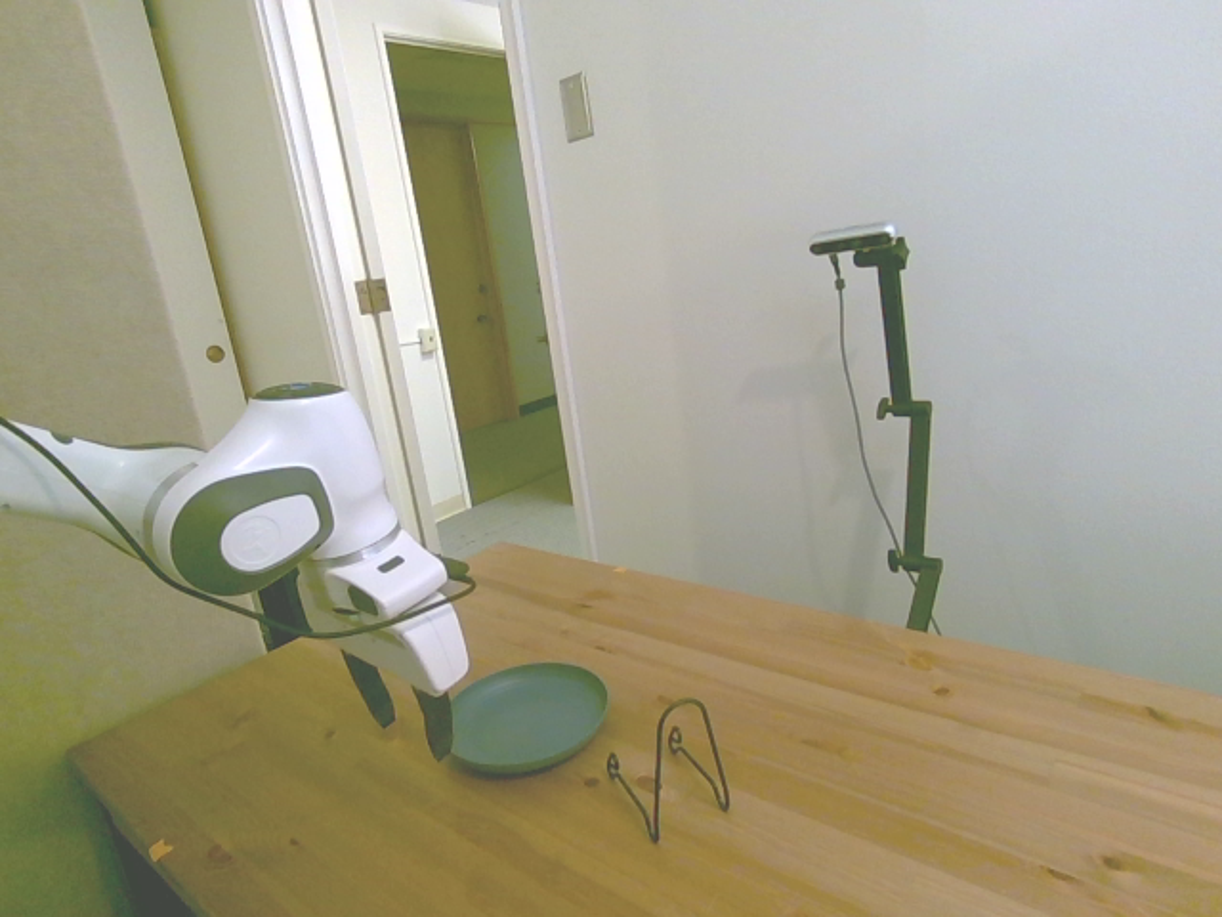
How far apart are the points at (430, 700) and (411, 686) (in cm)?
2.0
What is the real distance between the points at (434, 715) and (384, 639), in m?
0.087
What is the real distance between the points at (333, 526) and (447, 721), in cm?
22.3
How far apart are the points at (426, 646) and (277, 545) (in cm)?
13.9
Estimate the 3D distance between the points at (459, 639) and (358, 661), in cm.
15.0
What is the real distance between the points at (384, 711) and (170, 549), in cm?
30.3
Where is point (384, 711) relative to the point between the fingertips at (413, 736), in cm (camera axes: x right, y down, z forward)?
-3.3, -1.7, 1.9
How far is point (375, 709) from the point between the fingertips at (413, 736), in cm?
4.6
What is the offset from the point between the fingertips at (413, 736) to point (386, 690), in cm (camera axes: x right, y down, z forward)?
-3.1, -3.8, 1.8
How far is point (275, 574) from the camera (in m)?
0.532
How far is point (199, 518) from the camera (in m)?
0.496
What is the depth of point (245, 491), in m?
0.510
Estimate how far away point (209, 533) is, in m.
0.496
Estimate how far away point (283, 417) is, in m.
0.548
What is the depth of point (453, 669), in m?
0.606
